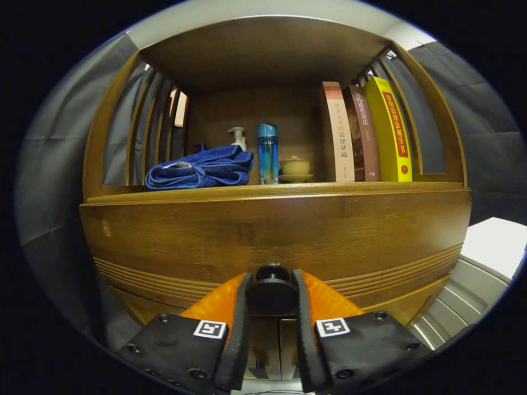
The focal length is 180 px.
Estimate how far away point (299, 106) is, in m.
0.489
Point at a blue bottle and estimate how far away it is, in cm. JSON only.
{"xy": [267, 152], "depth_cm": 45.5}
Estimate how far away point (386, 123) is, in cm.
27.3
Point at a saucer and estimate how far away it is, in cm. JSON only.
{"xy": [296, 178], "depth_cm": 44.2}
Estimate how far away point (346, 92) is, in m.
0.336
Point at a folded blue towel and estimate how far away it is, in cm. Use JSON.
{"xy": [200, 168], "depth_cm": 26.0}
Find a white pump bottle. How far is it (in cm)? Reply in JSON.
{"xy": [238, 137], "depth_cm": 47.5}
